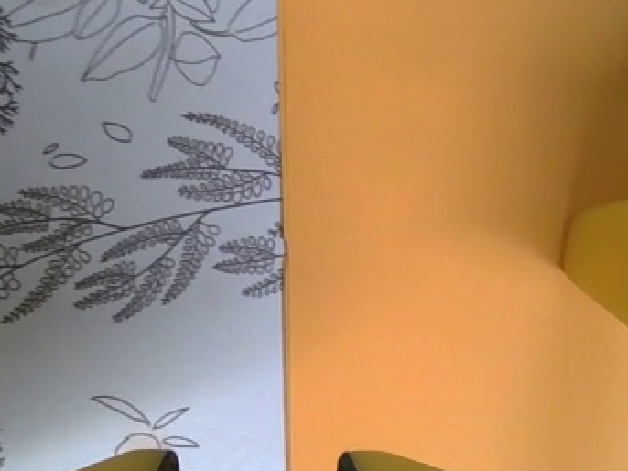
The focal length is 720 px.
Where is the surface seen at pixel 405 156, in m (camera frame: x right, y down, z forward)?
(0.019, -0.017, 0.156)

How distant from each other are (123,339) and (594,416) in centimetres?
12.6

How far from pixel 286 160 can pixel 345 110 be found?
17 mm

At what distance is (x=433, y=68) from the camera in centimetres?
15.9

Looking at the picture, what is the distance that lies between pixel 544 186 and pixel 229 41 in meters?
0.09

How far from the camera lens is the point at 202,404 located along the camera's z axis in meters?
0.13

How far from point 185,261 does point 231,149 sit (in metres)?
0.02

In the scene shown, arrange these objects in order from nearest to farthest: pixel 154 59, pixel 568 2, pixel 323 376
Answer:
pixel 154 59 < pixel 323 376 < pixel 568 2

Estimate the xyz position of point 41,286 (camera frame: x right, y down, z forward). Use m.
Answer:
(-0.046, 0.009, 0.118)

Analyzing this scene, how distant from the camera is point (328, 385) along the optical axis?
149 mm

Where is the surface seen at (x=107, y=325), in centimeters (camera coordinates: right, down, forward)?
(-3.7, 1.6, 12.4)

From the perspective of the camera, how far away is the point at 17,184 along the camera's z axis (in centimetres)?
11.5

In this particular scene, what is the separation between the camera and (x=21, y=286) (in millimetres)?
116

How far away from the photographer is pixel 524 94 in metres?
0.17

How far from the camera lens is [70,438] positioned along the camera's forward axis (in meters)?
0.12

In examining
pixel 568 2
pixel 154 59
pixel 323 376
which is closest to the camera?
pixel 154 59

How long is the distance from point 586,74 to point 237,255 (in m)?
0.10

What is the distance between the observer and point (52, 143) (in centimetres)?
11.8

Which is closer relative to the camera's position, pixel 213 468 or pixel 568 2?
pixel 213 468

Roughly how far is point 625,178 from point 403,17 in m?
0.08

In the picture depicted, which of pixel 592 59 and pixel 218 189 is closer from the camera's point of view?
pixel 218 189

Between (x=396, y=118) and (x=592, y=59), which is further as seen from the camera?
(x=592, y=59)

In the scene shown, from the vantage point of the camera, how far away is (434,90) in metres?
0.16
